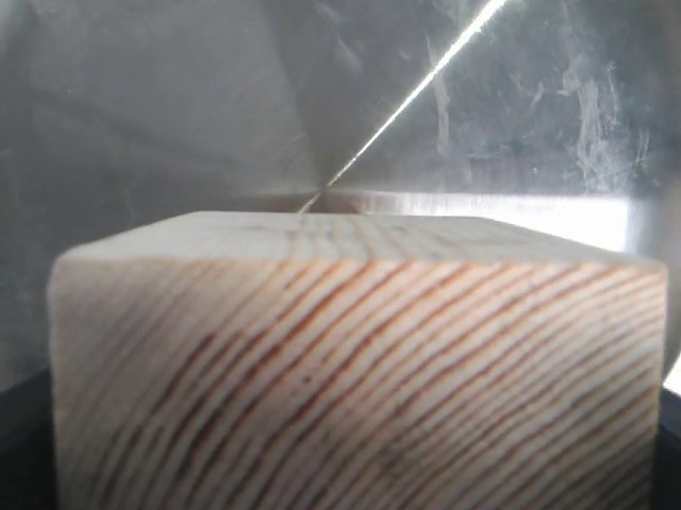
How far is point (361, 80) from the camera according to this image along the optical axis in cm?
17.8

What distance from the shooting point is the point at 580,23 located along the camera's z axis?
0.571ft

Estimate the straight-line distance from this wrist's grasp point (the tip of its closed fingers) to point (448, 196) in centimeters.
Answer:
8.6

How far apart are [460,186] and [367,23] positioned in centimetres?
6.3

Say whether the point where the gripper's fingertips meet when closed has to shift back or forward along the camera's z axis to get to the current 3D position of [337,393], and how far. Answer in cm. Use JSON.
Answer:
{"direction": "back", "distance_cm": 6.4}

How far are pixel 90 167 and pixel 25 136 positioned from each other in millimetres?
24

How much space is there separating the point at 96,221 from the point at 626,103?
0.184m

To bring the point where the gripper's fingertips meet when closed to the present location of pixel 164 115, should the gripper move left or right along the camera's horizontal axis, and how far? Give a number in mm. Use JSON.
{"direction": "left", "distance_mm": 61}

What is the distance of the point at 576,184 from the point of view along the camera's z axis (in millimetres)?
181

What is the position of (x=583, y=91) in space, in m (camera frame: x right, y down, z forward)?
(0.081, -0.047, 0.177)

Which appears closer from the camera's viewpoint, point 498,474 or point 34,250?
point 498,474

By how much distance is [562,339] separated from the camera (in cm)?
5.9

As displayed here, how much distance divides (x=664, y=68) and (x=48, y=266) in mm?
218

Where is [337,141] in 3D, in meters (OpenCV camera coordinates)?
(-0.001, -0.032, 0.181)

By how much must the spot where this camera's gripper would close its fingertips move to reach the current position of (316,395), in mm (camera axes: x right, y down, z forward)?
(-4, -16, -64)

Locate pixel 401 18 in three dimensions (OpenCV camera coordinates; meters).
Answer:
(0.021, -0.072, 0.175)

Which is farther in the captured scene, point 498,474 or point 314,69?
point 314,69

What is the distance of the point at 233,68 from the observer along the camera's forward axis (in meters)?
0.178

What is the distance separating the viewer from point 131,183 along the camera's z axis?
0.596ft

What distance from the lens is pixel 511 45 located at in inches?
6.92

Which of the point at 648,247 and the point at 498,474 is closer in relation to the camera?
the point at 498,474

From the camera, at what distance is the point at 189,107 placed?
179mm

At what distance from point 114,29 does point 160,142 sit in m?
0.040

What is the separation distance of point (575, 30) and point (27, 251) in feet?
0.657

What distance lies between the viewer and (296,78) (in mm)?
178
